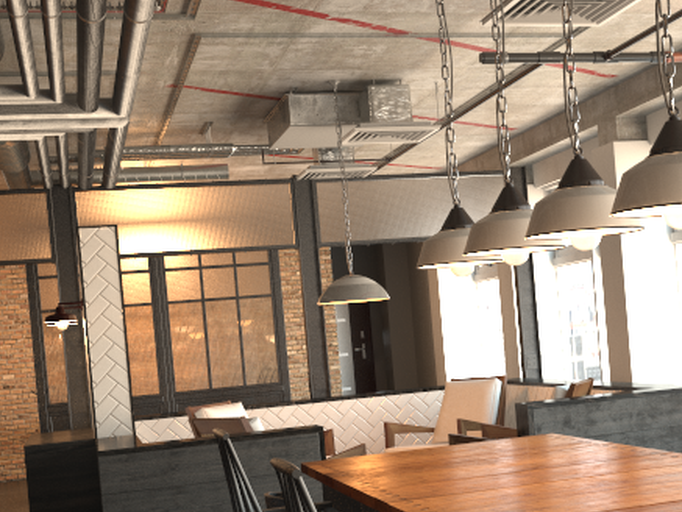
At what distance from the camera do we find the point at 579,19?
20.1 ft

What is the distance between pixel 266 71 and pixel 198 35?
117 centimetres

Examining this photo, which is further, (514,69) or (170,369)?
(170,369)

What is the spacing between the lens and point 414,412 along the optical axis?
10.9m

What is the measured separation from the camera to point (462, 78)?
9491 mm

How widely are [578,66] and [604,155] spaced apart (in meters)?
1.24

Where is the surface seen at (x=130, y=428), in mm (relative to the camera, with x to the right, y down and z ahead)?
(-1255, 1066, 8268)

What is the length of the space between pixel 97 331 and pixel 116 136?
129 centimetres

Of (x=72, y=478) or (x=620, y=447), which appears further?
(x=72, y=478)

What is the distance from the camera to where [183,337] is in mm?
12428

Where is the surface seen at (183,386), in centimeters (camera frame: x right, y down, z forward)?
(-141, 122, 1239)

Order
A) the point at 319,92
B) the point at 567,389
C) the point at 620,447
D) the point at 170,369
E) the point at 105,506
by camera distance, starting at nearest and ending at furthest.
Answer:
the point at 620,447 < the point at 105,506 < the point at 567,389 < the point at 319,92 < the point at 170,369

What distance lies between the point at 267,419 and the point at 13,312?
19.7ft

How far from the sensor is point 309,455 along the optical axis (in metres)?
7.27

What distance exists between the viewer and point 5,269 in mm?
15844

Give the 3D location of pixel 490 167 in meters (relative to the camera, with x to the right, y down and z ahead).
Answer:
(1.55, -0.91, 13.42)

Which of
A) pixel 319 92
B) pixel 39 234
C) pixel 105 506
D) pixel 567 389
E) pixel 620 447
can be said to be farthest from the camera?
pixel 39 234

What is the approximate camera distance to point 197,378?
12.4m

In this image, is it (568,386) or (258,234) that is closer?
(568,386)

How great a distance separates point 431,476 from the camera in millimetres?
4579

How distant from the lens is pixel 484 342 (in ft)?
50.9

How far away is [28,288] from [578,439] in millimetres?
7731

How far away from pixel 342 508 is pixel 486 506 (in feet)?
4.56
